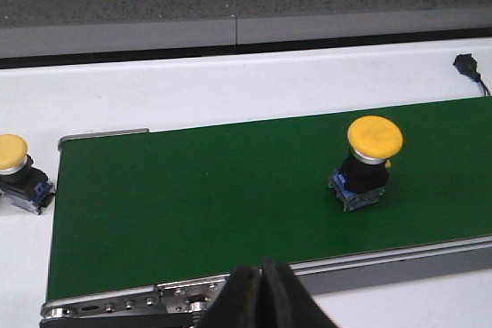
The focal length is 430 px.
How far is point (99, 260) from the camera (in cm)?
32.4
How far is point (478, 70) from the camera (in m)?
0.566
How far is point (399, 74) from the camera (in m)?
0.556
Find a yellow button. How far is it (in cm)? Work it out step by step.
Location: (375, 137)
Edge pixels: (348, 137), (402, 137)
Size in pixels = 402 - 348 = 54 px
Real size: about 3.7 cm
Depth = focal length * real size / size in pixels = 430 * 3.7 / 54 = 29.5 cm
